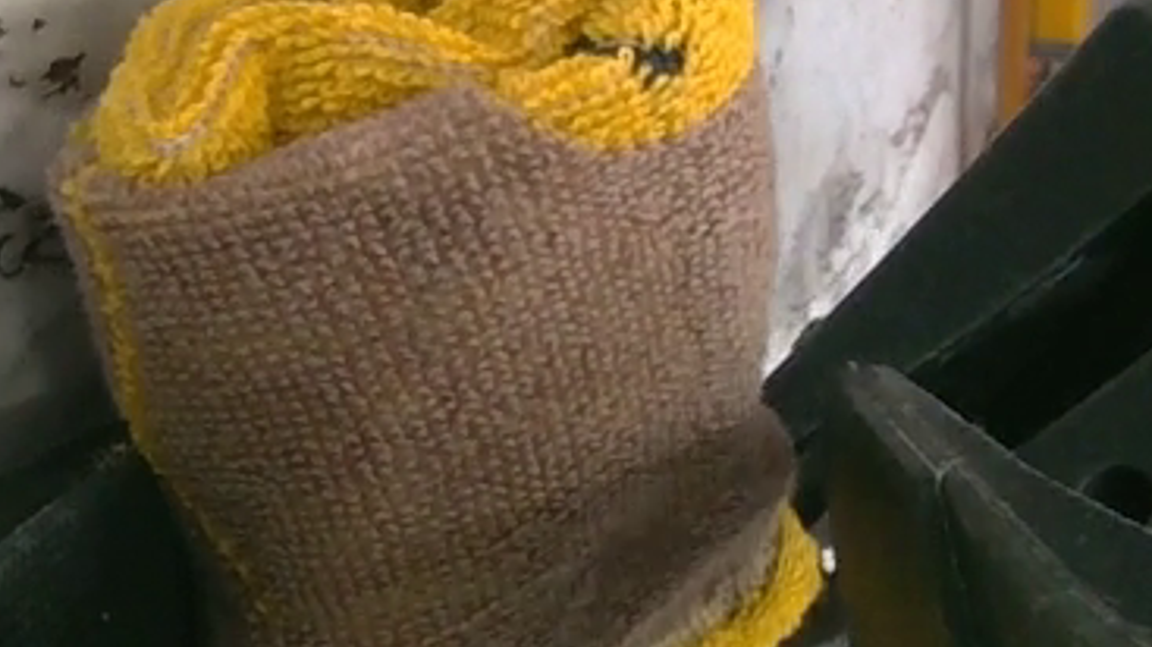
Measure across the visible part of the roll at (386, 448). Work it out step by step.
True size ~ 5.7 cm
Edges: (157, 475), (762, 406)
Size in pixels = sqrt((762 - 157)**2 + (475 - 406)**2) = 609 px
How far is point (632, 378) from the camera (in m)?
0.119
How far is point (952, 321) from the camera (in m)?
0.172
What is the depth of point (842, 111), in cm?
39.1
